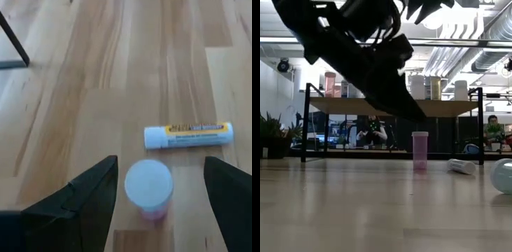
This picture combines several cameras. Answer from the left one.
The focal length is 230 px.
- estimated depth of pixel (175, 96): 0.224 m
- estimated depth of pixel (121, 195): 0.181 m
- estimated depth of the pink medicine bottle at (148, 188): 0.120 m
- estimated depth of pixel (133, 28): 0.290 m
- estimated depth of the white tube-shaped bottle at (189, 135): 0.184 m
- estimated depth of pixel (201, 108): 0.213 m
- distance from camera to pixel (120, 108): 0.226 m
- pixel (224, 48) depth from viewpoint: 0.250 m
